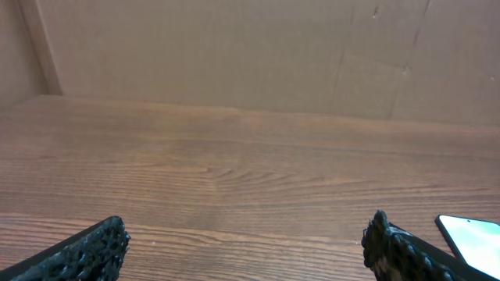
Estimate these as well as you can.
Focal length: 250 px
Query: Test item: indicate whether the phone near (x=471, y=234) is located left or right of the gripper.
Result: right
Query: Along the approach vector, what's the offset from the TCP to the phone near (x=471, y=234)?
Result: 0.15 meters
